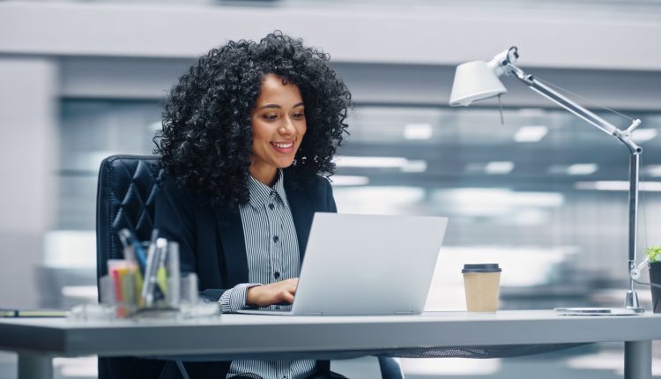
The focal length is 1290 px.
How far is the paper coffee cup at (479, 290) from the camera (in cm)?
308.0
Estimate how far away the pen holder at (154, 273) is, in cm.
247.3
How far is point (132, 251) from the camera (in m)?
2.487
